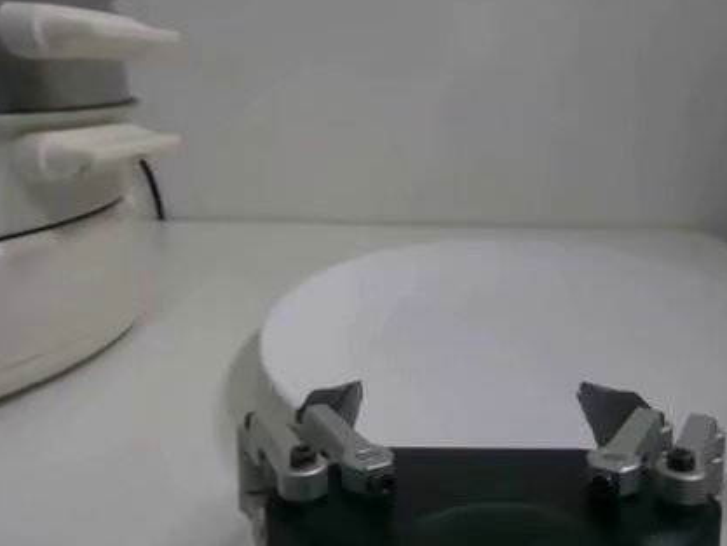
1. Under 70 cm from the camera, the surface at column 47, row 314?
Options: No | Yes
Yes
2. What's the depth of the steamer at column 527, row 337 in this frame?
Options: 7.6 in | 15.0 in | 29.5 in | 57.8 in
15.0 in
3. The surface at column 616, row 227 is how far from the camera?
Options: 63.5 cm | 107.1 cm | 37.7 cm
63.5 cm
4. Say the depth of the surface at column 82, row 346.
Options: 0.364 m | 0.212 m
0.364 m
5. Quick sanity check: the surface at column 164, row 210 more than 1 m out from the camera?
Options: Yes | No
No
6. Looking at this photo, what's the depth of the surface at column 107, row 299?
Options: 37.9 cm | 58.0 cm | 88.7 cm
37.9 cm
